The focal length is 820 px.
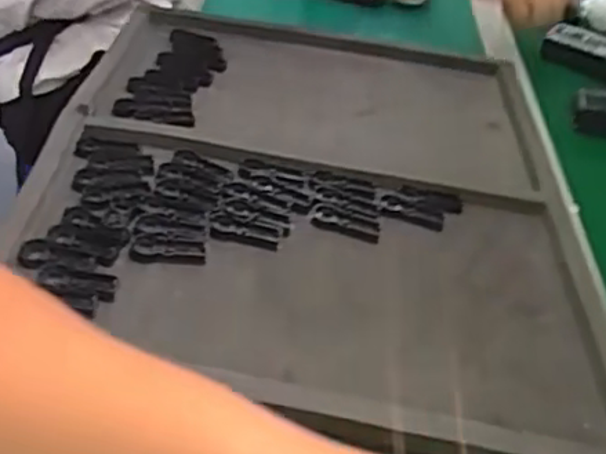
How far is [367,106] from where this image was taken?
0.830m

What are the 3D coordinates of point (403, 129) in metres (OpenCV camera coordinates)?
(0.098, -0.098, 0.819)

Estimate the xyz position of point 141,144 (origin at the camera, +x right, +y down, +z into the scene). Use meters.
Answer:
(-0.139, -0.071, 0.687)

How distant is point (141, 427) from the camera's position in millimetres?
333

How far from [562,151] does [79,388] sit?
696 millimetres

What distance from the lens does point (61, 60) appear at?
3.536 ft

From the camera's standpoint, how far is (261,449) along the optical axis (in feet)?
1.074

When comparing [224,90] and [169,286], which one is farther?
[224,90]

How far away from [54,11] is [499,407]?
760 mm

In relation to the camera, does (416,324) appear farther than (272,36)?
No

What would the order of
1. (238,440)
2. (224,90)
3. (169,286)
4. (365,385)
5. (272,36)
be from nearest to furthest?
(238,440), (365,385), (169,286), (224,90), (272,36)

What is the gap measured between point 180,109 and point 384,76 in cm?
25.1

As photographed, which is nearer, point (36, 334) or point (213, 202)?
point (36, 334)

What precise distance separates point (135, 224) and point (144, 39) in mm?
327

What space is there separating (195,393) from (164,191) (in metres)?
0.313

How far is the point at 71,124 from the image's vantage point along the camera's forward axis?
2.235ft

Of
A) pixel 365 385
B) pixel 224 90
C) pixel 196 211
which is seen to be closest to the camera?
pixel 365 385

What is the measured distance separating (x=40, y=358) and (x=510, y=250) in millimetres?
410

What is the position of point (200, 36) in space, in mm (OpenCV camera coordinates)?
(-113, -211, 885)

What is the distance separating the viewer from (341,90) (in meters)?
0.857

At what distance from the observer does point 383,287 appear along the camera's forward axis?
592 mm

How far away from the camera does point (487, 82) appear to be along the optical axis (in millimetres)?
901

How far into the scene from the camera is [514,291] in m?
0.618
